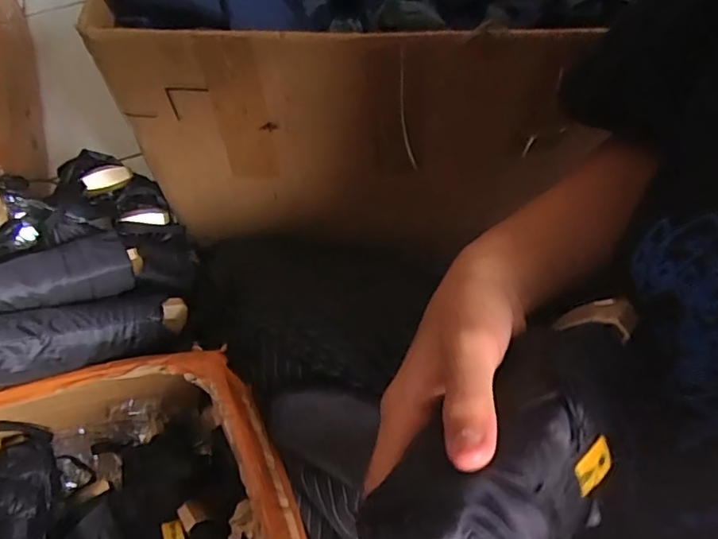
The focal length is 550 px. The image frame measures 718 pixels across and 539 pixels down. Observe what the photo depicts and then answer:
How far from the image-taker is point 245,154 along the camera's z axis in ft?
1.519

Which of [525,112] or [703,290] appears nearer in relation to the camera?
[703,290]

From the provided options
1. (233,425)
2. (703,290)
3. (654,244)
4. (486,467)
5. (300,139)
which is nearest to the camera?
(486,467)

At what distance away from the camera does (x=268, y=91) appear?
1.333 feet

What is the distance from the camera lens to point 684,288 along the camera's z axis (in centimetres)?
27.6

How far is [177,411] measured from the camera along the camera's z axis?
524 mm

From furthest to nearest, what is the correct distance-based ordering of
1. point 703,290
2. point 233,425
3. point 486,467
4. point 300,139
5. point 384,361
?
point 384,361 > point 300,139 > point 233,425 > point 703,290 > point 486,467

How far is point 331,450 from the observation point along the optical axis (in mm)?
461

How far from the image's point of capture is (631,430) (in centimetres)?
32.2

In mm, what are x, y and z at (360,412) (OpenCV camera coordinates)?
(0, 124, 475)

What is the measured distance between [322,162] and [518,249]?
0.222m

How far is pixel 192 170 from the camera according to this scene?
0.477m

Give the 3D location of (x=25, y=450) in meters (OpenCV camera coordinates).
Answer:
(-0.301, 0.163, 0.474)

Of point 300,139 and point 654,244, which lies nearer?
point 654,244

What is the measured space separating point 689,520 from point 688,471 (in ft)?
0.080

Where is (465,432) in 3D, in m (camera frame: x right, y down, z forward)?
(0.039, 0.060, 0.204)

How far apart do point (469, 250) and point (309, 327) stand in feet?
0.829

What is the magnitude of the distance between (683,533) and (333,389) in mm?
269

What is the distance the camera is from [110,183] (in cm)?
48.2

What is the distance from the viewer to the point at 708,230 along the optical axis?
0.264m

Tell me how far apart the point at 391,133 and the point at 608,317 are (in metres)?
0.239

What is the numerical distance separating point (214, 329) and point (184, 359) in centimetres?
10.0

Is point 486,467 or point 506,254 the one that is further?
point 506,254
